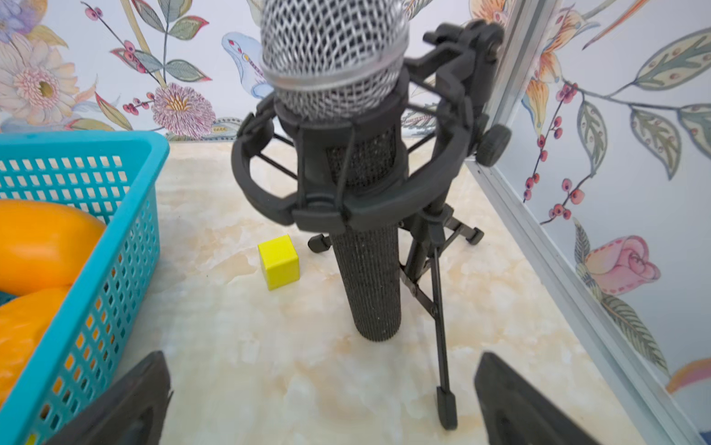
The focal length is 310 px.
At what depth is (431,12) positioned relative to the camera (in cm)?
39.9

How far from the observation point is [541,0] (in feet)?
1.28

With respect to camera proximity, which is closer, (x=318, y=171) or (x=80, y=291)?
(x=318, y=171)

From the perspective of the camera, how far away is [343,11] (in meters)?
0.09

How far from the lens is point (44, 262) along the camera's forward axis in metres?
0.20

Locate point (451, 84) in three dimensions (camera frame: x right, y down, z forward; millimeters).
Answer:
(38, -53, 124)

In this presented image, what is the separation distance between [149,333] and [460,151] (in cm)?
25.9

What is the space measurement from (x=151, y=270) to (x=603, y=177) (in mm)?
459

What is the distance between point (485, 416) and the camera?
0.10 m

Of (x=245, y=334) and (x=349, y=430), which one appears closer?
(x=349, y=430)

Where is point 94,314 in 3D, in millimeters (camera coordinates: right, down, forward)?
(-154, 50, 169)

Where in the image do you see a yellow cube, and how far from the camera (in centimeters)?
(278,262), 25.6 centimeters

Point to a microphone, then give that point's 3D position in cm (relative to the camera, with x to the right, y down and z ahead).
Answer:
(332, 28), at (-0.7, -5.3, 8.6)

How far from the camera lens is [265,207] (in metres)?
0.11

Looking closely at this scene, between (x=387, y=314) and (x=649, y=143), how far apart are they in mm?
284

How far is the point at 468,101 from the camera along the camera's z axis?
0.12 m

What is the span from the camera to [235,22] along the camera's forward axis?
364 mm

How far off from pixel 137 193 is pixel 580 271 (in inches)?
17.75

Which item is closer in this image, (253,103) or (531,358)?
(531,358)
